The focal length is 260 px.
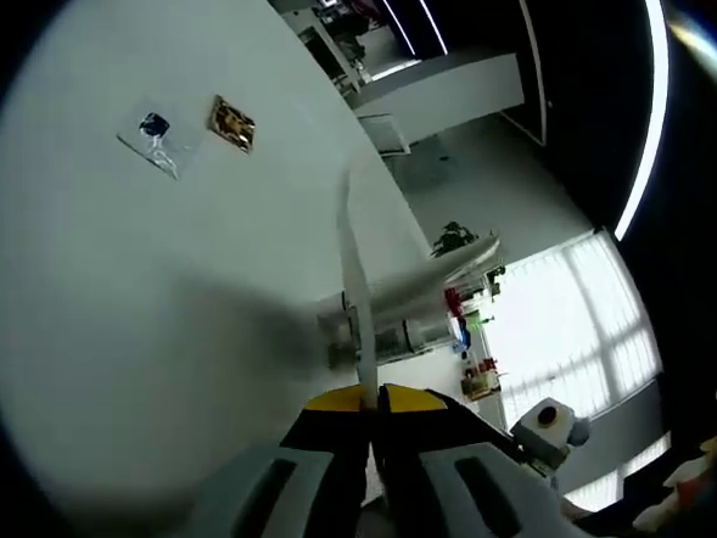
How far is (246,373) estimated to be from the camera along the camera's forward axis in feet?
0.492

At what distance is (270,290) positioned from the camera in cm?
20.4

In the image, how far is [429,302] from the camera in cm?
23.5

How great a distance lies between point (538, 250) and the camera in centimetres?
219.5

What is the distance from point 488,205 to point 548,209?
74.4cm

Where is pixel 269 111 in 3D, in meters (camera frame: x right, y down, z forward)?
(-0.129, -0.223, 0.301)

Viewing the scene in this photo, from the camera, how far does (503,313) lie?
85.57 inches

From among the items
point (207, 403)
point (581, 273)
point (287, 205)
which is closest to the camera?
point (207, 403)

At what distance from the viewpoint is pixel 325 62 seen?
222.4 centimetres

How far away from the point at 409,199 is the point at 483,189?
0.971 metres

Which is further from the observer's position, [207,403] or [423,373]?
[423,373]

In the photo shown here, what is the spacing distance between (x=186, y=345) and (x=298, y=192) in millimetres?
236

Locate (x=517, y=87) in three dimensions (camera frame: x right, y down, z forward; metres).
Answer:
(1.870, -2.184, 2.034)

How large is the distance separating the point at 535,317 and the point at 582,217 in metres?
1.351

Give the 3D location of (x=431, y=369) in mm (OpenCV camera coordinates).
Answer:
(180, 251, 589)

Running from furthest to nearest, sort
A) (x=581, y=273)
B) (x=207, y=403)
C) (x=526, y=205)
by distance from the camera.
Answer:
(x=526, y=205), (x=581, y=273), (x=207, y=403)

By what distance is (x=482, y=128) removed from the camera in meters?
3.149

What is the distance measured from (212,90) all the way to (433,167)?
347.3cm

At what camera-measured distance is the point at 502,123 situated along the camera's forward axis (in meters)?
3.054

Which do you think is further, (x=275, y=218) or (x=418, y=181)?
(x=418, y=181)

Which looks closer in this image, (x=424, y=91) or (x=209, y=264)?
(x=209, y=264)

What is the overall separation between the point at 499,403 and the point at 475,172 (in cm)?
271.0

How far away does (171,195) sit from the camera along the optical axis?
136mm
